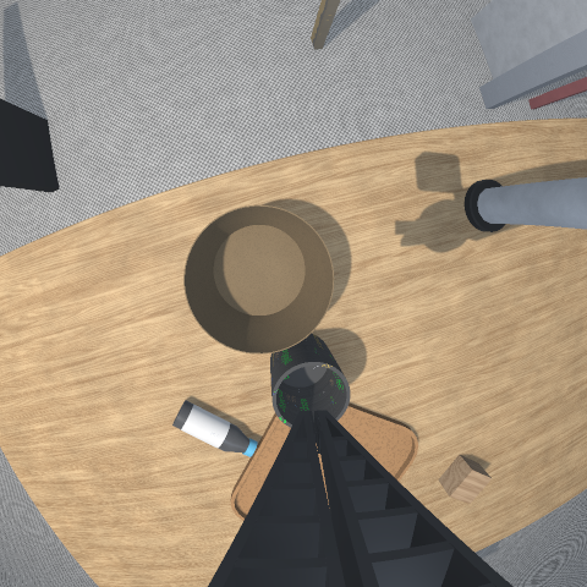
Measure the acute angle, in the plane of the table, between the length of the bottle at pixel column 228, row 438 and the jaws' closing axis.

Approx. 31 degrees

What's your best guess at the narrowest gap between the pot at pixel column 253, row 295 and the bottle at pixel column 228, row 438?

Approx. 6.4 inches

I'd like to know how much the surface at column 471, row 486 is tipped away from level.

Approx. 0 degrees

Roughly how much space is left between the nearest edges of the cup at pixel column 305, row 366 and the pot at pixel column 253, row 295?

Approx. 0.8 inches

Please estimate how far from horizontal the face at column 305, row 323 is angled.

Approx. 81 degrees

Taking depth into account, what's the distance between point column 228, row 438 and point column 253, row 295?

Approx. 9.1 inches

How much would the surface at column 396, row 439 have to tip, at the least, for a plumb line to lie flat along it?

Approx. 90 degrees

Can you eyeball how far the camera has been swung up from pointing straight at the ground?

Approx. 11 degrees

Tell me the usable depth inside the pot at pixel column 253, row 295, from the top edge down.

Approx. 4.4 inches

